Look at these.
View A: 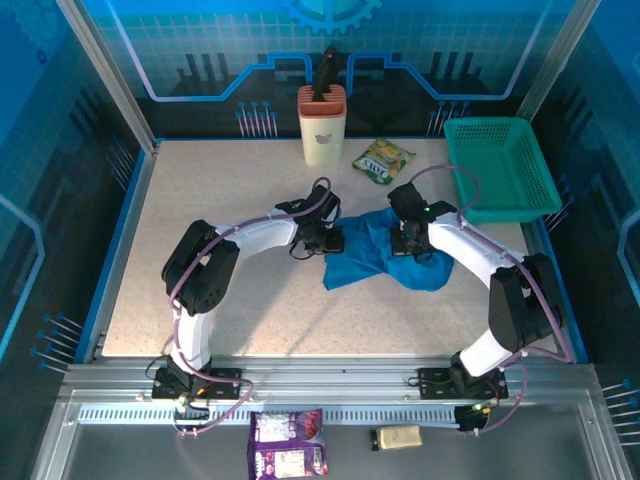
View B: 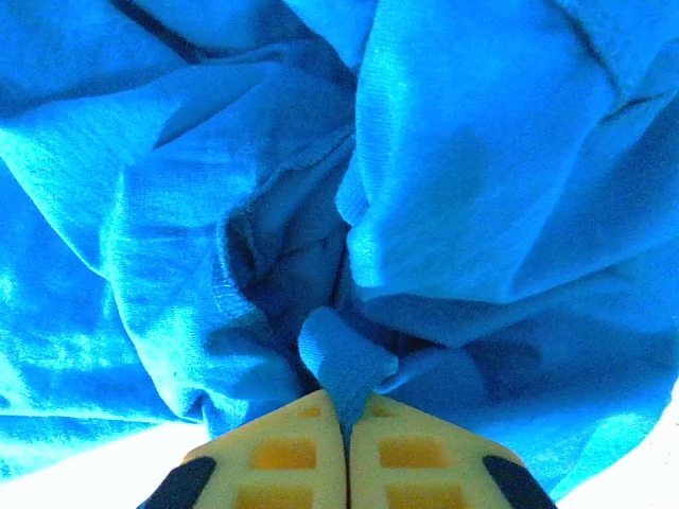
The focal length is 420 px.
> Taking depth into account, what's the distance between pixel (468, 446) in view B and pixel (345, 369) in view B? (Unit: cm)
They're about 2.9 cm apart.
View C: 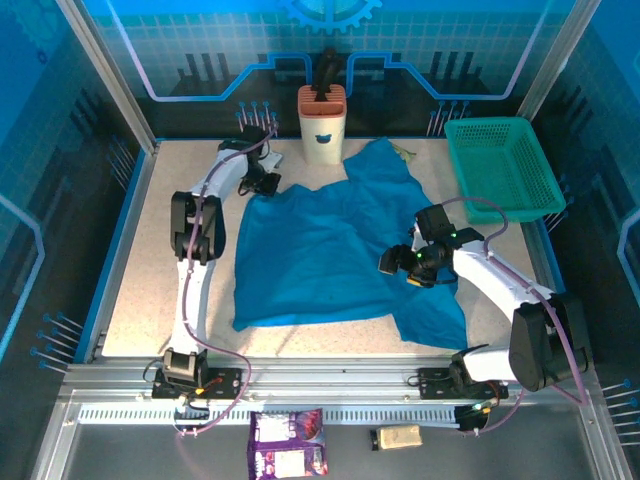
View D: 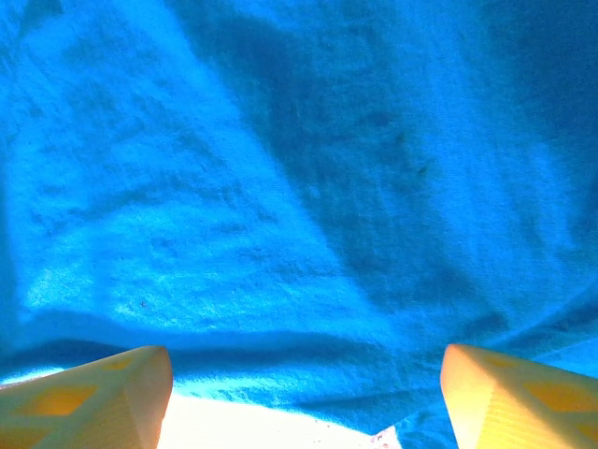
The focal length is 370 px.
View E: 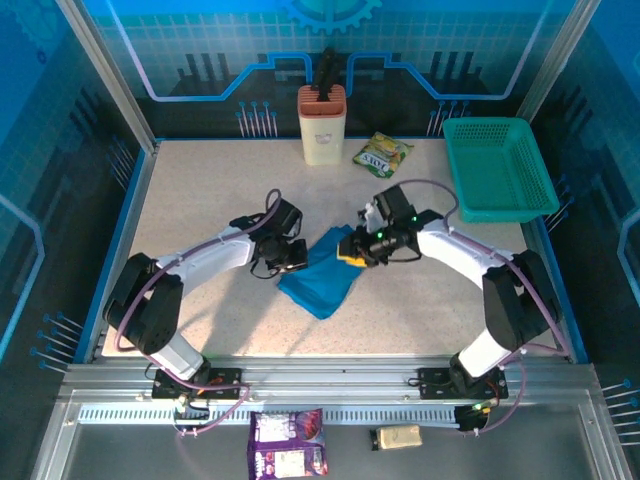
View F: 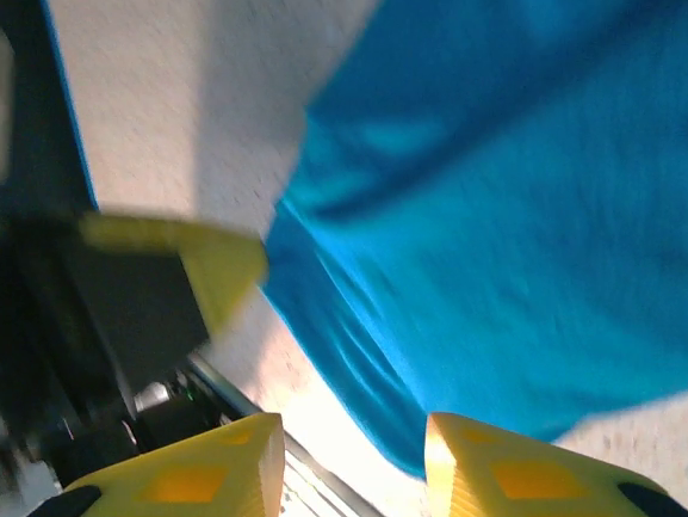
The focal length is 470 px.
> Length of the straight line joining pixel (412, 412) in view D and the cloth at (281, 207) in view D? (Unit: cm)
The distance is about 10.8 cm.
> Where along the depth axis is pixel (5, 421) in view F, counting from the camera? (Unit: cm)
12.1 cm, roughly.
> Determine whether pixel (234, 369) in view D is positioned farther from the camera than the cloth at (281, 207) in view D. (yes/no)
yes
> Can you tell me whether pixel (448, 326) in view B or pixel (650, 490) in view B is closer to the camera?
Pixel (448, 326) in view B, by the look of it.
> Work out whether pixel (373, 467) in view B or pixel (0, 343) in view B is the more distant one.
That's pixel (0, 343) in view B.
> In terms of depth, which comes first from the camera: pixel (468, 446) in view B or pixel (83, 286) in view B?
Should be pixel (468, 446) in view B.
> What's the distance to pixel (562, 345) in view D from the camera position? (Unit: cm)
I'd estimate 12.5 cm.
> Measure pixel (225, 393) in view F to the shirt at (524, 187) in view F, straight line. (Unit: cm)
Straight line: 37.7 cm.
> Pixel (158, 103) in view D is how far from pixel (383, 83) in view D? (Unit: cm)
About 10.7 cm apart.
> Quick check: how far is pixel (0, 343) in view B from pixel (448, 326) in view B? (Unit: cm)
My estimate is 13.6 cm.
